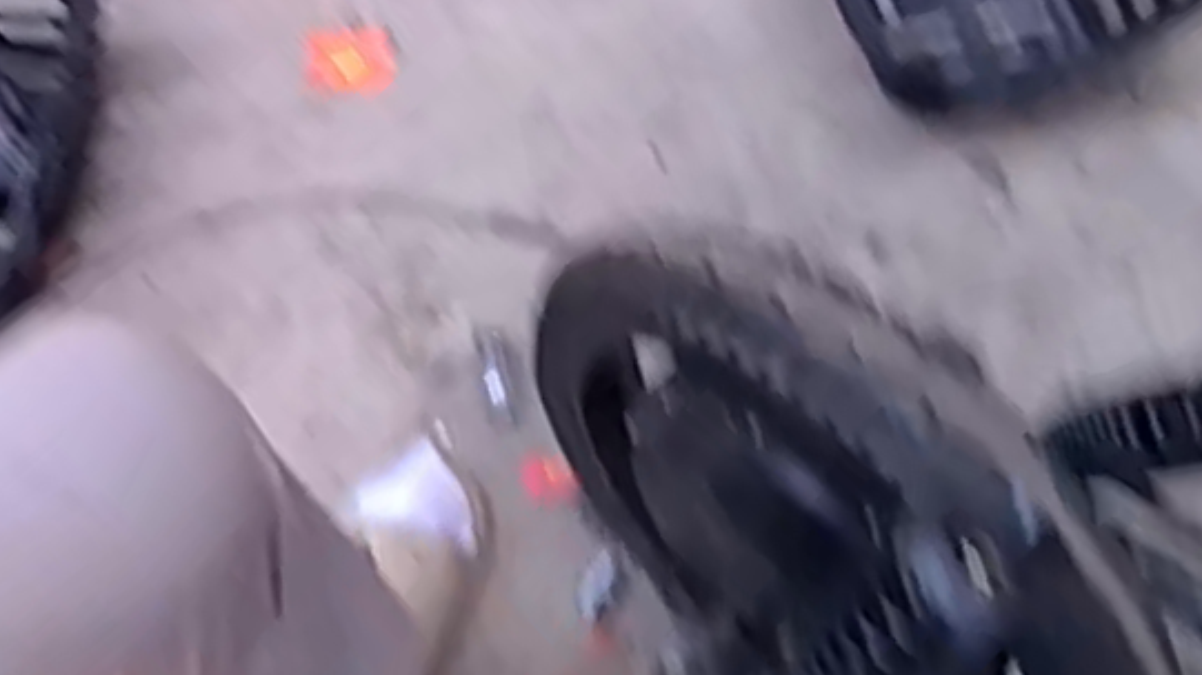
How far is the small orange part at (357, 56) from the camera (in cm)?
106.9
